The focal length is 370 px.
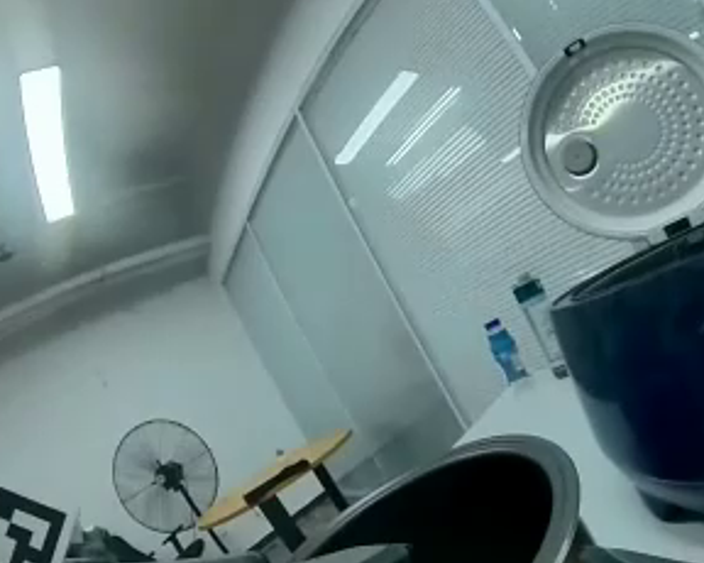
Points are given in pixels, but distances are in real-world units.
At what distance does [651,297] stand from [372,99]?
1709 millimetres

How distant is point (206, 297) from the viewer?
12.537 feet

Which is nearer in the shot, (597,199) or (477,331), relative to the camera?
(597,199)

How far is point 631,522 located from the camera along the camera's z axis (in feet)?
0.697

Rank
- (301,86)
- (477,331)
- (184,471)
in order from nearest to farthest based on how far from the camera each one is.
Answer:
(477,331)
(301,86)
(184,471)

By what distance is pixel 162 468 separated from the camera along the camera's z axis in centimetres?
245.3

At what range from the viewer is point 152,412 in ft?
10.640

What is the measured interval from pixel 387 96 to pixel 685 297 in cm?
165.1

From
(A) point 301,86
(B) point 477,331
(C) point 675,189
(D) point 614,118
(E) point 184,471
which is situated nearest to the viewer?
(C) point 675,189

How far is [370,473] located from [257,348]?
1.632 meters

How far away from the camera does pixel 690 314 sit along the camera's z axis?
14.0cm

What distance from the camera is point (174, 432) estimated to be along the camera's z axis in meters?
2.485

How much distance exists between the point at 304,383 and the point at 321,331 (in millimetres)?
720

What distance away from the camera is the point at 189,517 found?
239.5cm

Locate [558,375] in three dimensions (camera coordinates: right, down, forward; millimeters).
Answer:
(467, 208, 738)

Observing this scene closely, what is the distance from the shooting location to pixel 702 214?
0.962 feet

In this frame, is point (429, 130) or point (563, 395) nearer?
point (563, 395)

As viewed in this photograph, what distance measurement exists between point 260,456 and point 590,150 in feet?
11.824

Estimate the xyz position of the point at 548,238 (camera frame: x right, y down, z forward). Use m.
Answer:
(0.644, -0.170, 1.143)

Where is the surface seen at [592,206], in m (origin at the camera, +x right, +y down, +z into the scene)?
(0.287, -0.107, 0.399)

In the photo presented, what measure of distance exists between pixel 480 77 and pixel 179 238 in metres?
3.259

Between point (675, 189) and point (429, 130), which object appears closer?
point (675, 189)

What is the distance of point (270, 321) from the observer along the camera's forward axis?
10.468 feet
